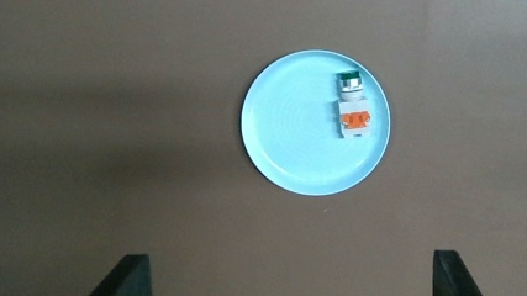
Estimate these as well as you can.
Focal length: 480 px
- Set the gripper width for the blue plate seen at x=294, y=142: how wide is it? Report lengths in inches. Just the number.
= 7.3
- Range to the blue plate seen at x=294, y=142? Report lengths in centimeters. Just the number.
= 61.2
